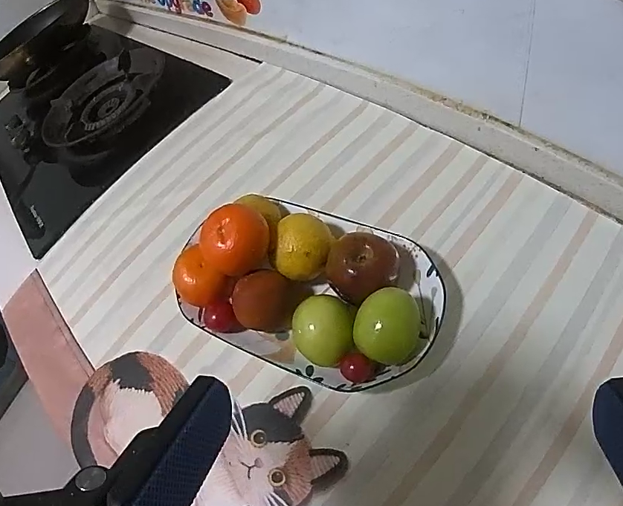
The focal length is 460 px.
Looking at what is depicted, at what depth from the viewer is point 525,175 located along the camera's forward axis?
0.47 meters

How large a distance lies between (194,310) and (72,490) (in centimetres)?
38.3

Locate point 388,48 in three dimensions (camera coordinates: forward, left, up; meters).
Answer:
(0.504, -0.083, 0.243)

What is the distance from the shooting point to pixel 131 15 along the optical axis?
96.1 centimetres

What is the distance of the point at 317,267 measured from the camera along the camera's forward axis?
41.6 cm

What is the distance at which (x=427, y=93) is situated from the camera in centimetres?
51.1

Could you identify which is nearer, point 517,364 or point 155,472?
point 155,472

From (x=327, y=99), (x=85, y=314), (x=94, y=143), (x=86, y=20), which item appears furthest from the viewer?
(x=86, y=20)

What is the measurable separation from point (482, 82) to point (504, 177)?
0.11 meters

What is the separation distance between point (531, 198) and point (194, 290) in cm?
35.9

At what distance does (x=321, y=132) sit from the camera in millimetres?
577

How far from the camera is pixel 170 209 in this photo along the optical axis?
56.8 centimetres

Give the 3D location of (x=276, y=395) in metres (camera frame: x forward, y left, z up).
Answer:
(0.405, 0.035, -0.128)

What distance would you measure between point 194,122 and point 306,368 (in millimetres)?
432

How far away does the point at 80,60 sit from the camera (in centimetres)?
89.7

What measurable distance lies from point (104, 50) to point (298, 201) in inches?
29.39

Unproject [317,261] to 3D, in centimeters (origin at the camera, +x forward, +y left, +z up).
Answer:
(41.3, -0.5, -0.7)

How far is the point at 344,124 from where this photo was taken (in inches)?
22.66

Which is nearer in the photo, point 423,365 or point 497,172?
point 423,365

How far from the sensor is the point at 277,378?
0.41 meters

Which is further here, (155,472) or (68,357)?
(68,357)

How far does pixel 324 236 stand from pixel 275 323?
0.09 meters

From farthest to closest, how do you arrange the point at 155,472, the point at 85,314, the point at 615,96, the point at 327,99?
the point at 327,99, the point at 85,314, the point at 615,96, the point at 155,472
